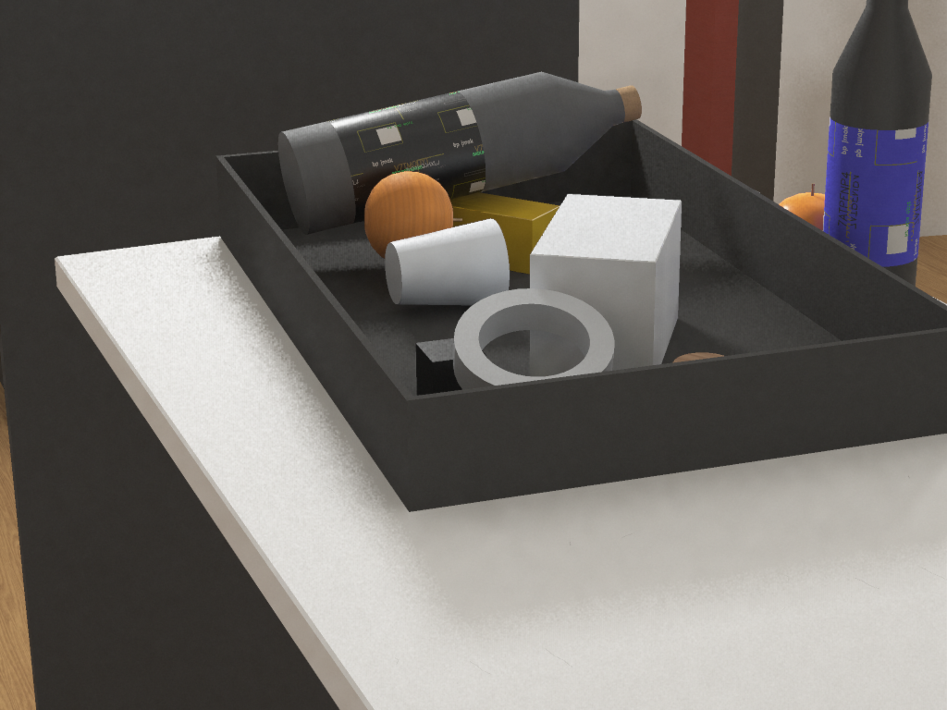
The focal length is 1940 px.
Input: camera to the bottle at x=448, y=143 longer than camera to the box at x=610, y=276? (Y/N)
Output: Y
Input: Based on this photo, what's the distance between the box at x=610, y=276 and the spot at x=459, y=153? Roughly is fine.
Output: 0.3 m
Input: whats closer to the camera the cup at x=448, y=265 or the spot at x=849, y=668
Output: the spot at x=849, y=668
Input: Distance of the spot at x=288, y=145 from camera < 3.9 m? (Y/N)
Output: Y
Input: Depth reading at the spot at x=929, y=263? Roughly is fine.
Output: 4.2 m
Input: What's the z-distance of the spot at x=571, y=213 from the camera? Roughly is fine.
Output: 1.5 m
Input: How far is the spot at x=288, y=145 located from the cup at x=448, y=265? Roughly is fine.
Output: 0.2 m
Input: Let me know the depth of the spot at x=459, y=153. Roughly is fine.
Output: 1.6 m
